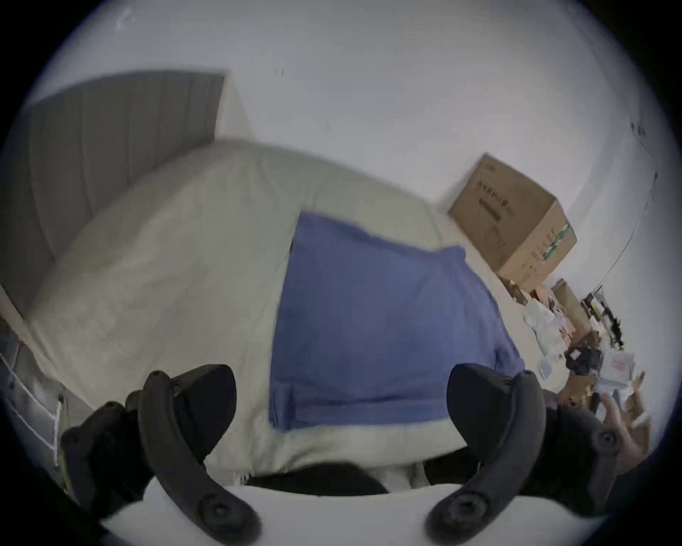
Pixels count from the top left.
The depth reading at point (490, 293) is 596 mm.
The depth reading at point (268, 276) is 334 mm.
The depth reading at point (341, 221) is 542 mm.
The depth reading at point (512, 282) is 841 mm.
